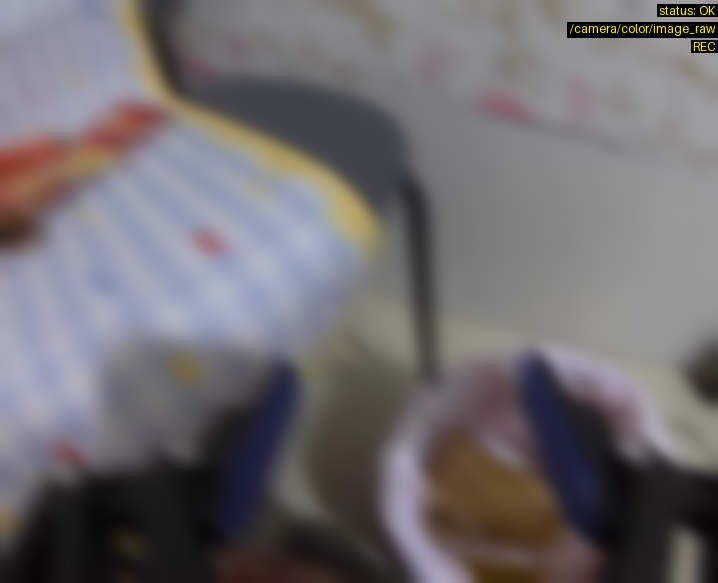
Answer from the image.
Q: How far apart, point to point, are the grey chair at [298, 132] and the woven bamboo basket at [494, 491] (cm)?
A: 39.0cm
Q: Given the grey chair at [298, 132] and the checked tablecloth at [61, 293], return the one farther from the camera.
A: The grey chair
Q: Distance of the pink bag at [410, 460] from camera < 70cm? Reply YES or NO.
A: YES
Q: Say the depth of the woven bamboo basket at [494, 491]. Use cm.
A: 39.6cm
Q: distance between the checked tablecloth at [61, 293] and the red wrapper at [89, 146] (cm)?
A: 20.3cm
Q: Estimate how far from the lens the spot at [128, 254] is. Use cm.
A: 23.8cm
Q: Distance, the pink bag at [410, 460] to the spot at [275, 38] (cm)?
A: 56.6cm
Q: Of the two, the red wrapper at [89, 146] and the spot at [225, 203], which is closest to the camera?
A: The spot at [225, 203]
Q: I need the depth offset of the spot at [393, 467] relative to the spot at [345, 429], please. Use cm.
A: -32.7cm
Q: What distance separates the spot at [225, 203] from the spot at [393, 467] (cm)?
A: 23.8cm
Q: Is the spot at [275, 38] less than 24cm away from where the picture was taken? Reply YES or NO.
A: NO
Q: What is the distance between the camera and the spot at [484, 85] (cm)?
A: 47.8cm
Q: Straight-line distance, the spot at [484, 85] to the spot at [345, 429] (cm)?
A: 54.0cm
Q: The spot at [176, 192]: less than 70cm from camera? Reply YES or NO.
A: YES
